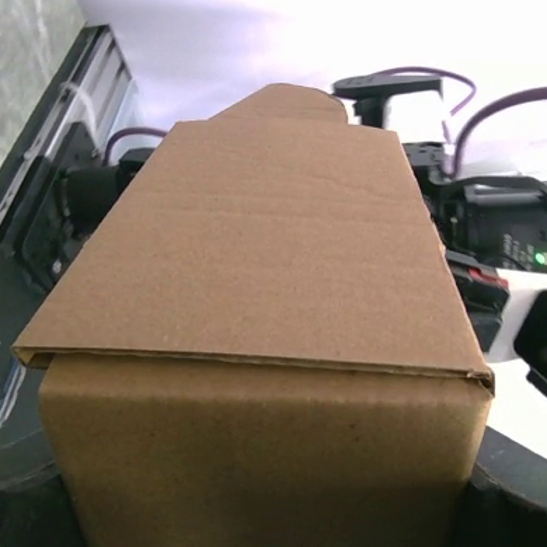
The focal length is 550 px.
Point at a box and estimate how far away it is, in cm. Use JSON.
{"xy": [268, 387], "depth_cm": 6.6}
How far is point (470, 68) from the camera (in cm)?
74.2
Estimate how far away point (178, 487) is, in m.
0.072
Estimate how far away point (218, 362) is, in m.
0.069
